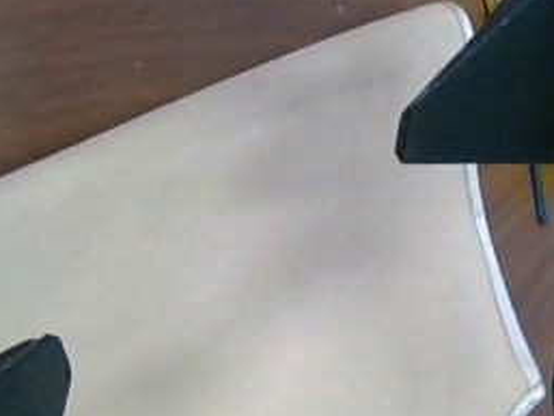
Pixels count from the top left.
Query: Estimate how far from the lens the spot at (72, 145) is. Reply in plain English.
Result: 25.6 cm, roughly.
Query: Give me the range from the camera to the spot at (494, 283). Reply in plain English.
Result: Around 46.0 cm.
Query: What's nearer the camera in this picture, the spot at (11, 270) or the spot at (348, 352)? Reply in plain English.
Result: Pretty sure it's the spot at (11, 270).
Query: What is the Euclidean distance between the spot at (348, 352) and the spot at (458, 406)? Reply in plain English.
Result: The distance is about 9.7 cm.
